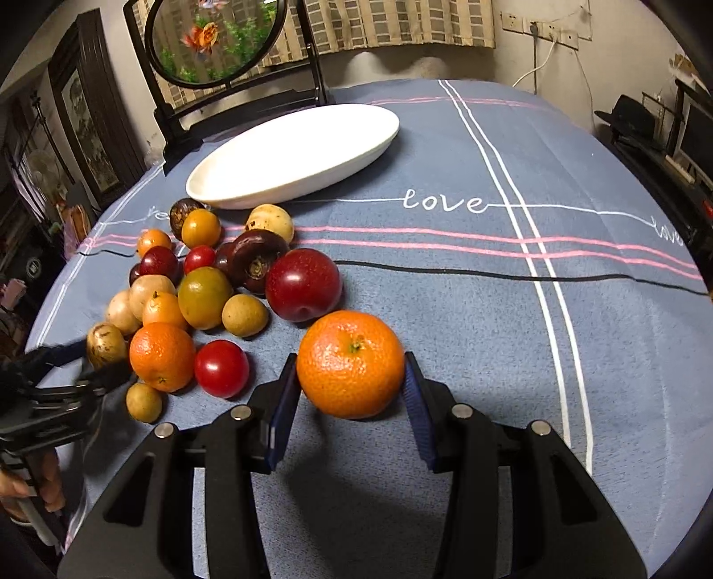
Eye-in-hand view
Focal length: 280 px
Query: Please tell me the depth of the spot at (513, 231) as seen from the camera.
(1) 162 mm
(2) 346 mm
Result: (1) 162 mm
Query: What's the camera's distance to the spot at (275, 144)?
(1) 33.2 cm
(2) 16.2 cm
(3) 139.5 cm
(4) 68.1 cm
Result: (1) 33.2 cm
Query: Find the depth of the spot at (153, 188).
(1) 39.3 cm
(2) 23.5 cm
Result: (1) 39.3 cm
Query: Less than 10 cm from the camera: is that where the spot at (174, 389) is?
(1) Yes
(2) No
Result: (2) No
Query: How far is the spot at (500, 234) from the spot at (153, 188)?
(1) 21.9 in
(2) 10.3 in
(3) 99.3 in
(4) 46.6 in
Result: (1) 21.9 in
